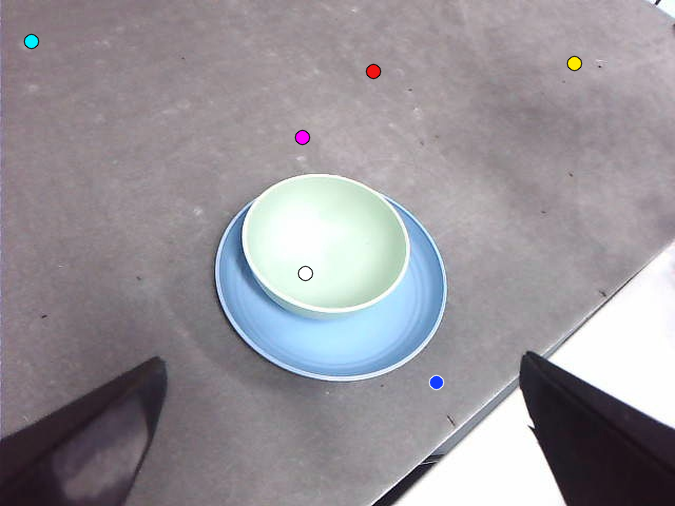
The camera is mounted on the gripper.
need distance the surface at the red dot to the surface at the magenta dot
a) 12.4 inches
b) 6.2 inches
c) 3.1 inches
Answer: b)
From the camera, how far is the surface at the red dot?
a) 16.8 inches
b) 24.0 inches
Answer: b)
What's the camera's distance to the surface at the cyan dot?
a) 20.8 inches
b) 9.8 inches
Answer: a)
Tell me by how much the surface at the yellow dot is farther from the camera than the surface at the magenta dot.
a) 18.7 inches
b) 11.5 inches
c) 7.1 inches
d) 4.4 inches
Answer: c)
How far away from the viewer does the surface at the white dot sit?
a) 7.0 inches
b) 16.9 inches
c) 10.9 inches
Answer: b)
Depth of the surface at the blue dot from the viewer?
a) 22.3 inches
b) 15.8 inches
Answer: b)
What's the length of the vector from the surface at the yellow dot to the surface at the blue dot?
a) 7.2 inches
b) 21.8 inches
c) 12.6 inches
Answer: b)
